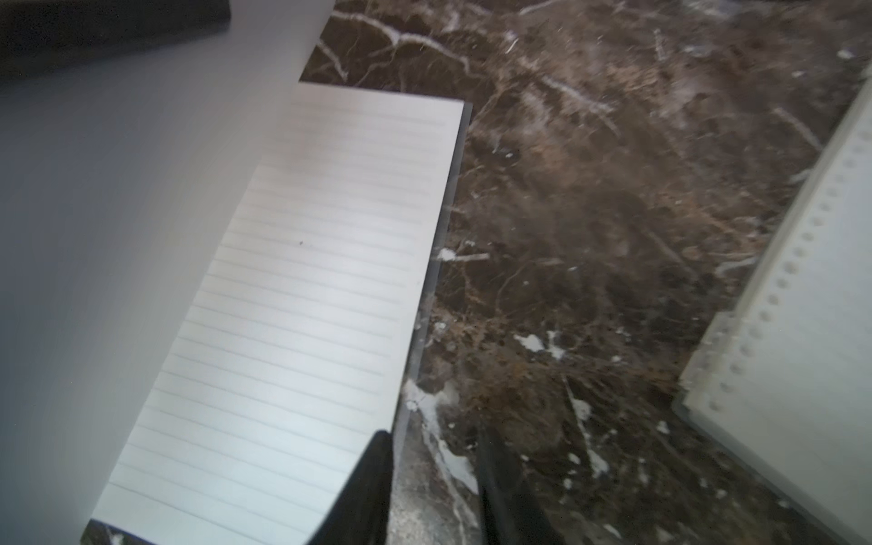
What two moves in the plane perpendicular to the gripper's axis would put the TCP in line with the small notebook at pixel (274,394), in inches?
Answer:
left: 3.4 / down: 1.6
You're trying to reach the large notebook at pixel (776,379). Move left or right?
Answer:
right
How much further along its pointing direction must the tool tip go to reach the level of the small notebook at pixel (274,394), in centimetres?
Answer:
5.4
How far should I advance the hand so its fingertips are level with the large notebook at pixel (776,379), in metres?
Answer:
0.046
